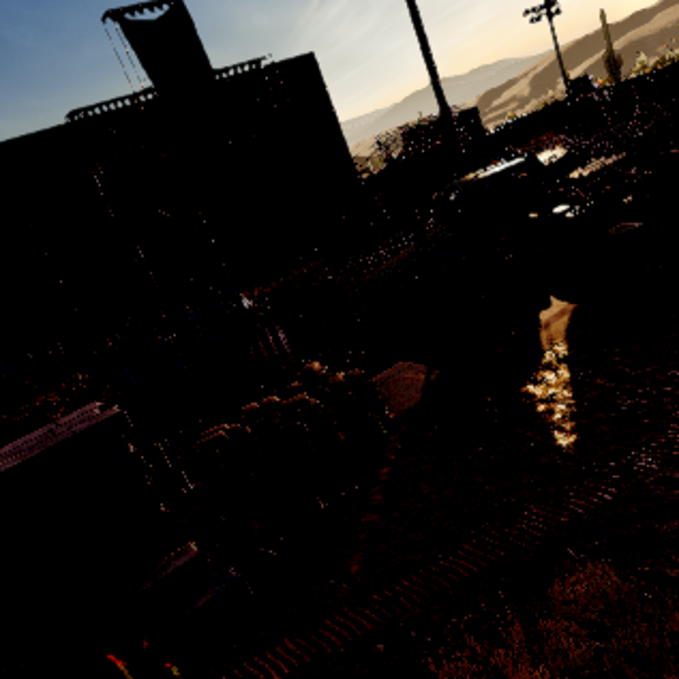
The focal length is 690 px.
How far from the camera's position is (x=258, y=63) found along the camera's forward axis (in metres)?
43.2

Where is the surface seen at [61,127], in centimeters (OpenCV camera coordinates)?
(-1423, -1087, 3810)

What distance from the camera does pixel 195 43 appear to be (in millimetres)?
39443

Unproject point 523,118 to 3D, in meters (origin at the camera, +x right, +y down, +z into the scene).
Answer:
(18.09, -20.97, 66.14)

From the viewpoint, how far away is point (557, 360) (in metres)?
14.8

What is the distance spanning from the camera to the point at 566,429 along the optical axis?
38.8ft

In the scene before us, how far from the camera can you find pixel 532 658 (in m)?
7.13

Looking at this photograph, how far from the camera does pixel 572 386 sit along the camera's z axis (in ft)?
43.8

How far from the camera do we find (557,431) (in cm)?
1187

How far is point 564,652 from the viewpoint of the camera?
7.01 m

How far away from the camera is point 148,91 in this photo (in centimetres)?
3854
